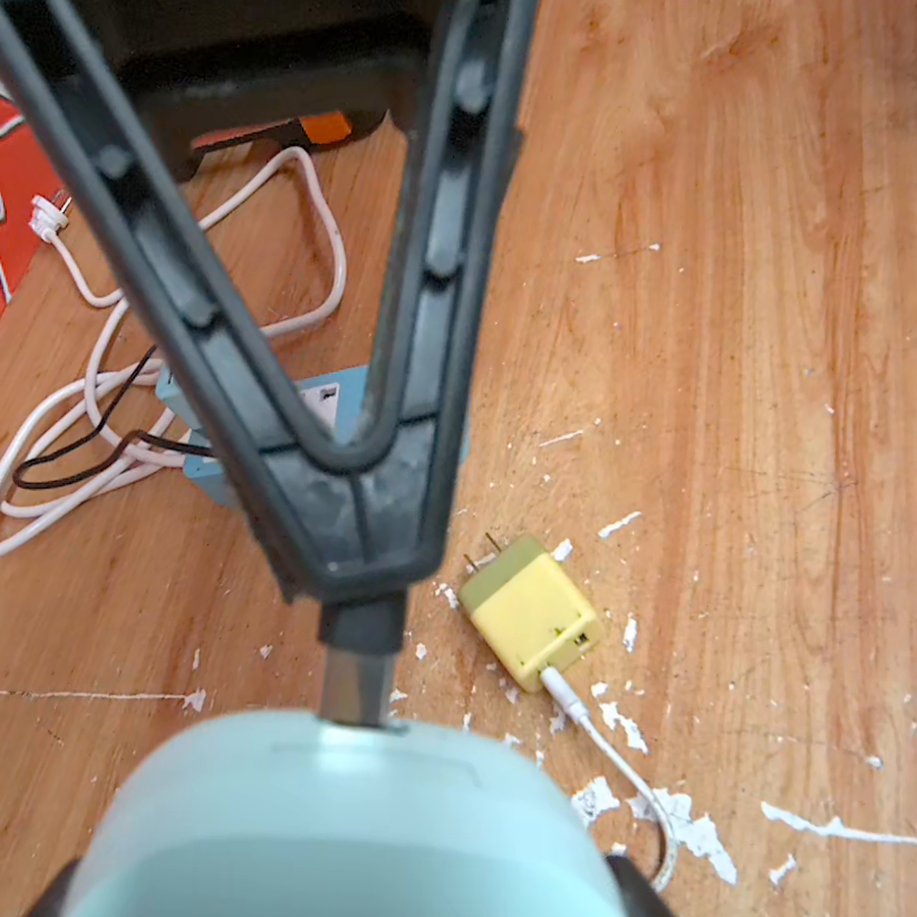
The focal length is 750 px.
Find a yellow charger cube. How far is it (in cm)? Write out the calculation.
Location: (524, 602)
Edge pixels: (488, 644), (571, 580)
Apparent size = √((571 − 488)² + (644 − 580)²) = 105 px
Real size ≈ 4.0 cm
Distance = focal length × real size ÷ apparent size = 750 × 4.0 ÷ 105 = 28.6 cm
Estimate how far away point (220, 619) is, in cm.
40.0
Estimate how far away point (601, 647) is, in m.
0.303
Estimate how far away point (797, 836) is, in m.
0.246
